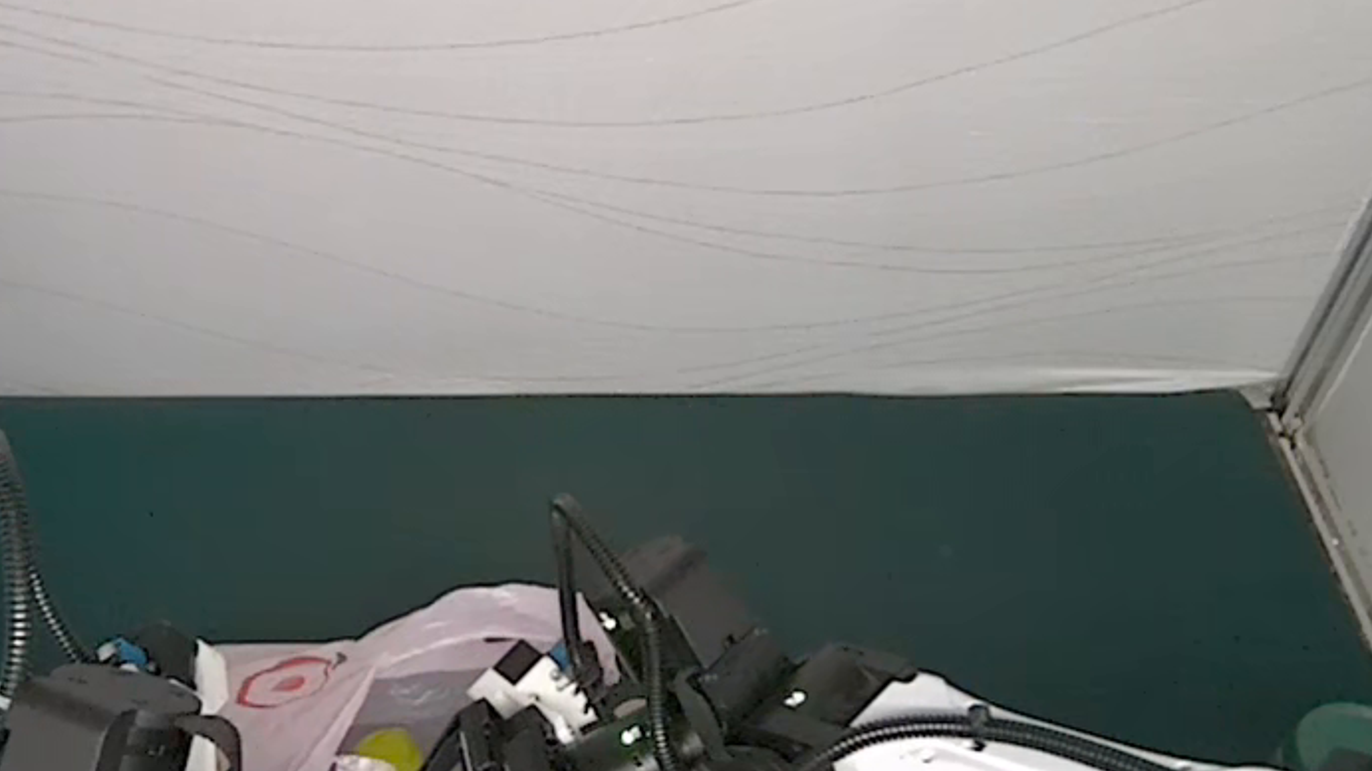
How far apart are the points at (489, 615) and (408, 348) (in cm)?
44.3
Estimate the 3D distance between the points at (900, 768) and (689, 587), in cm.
13.3
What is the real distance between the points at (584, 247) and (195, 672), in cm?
61.1
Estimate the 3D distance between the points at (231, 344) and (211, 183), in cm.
16.6
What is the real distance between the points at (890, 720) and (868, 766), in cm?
2.9
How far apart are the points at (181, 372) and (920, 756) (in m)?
0.838
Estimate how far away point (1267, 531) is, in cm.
118.7
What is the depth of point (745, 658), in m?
0.702
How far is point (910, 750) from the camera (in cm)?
60.6
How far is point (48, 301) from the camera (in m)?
1.206
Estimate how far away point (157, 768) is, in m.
0.537
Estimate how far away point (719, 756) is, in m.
0.673
